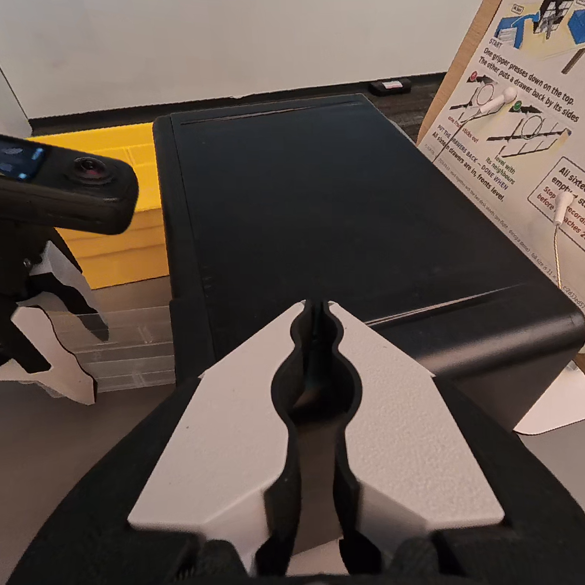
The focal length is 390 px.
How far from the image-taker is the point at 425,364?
14.1cm

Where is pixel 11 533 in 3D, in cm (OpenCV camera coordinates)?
(-21.6, 19.0, 30.0)

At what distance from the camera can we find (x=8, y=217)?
209 mm

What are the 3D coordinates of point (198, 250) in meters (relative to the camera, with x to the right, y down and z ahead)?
(-0.042, -0.017, 0.191)

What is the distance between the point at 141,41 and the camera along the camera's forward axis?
255.7 cm

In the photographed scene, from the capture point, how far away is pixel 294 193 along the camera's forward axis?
223 mm

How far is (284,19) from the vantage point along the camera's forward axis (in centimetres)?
264.8

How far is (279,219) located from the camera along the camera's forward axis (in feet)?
0.674

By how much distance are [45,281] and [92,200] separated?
0.381ft

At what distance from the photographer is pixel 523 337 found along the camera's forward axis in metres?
0.147

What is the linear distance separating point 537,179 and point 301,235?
0.648 ft

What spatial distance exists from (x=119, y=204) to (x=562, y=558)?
22.1 cm

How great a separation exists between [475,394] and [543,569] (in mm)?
115

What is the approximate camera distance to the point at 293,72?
2.841 m

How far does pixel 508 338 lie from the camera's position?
146mm

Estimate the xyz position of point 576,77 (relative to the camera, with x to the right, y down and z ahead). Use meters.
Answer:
(0.189, -0.139, 0.260)
